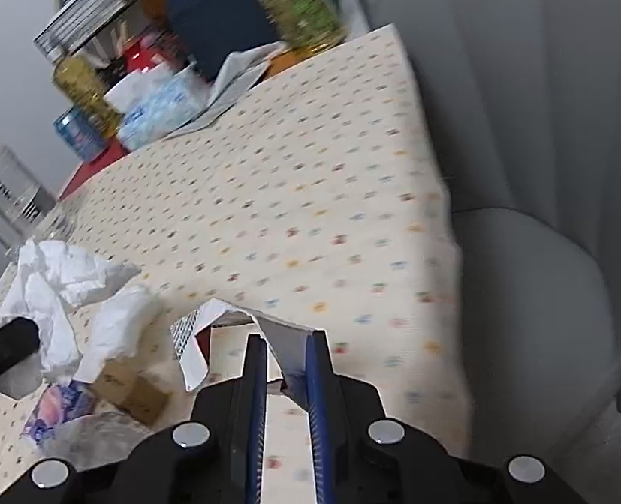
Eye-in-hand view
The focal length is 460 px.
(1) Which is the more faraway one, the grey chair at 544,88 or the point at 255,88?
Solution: the point at 255,88
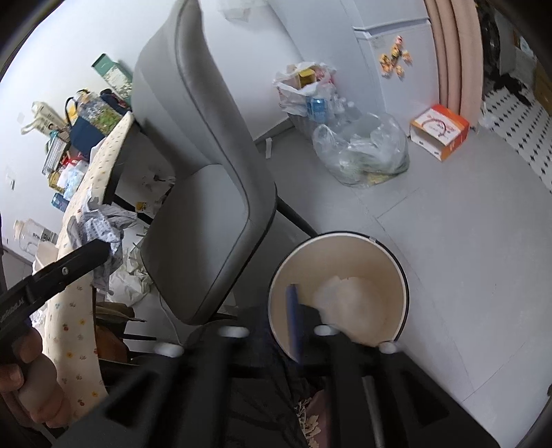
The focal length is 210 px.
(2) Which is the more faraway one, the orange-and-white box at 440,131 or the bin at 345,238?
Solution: the orange-and-white box
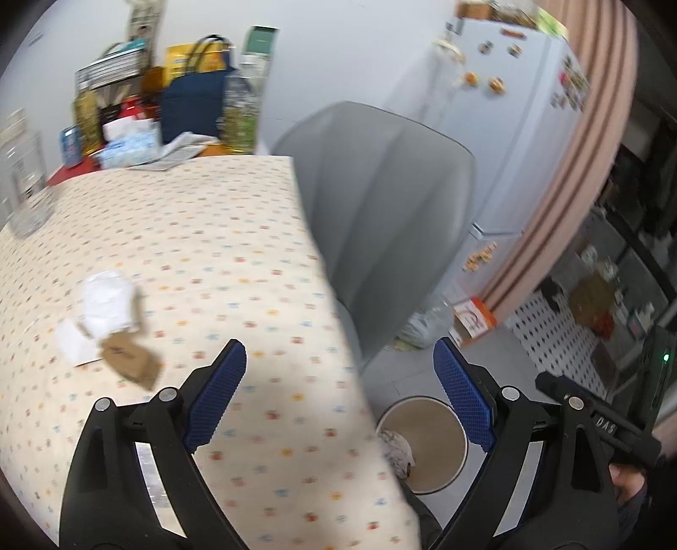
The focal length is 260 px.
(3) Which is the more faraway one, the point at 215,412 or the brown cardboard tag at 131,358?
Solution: the brown cardboard tag at 131,358
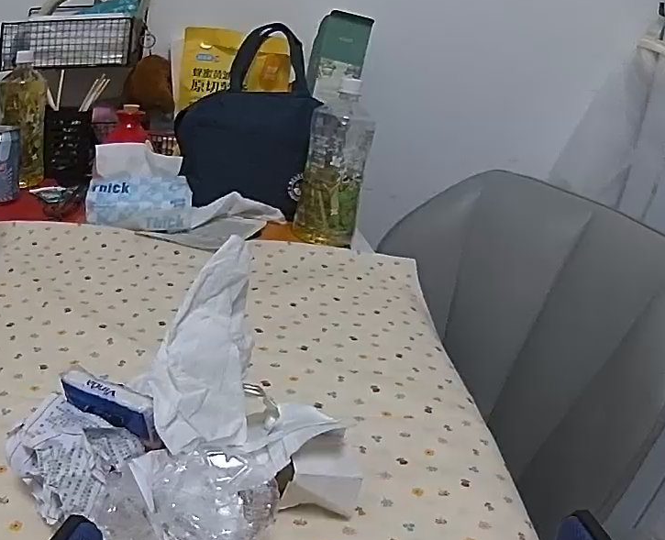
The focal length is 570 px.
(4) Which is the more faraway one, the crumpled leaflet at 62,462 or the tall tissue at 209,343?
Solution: the tall tissue
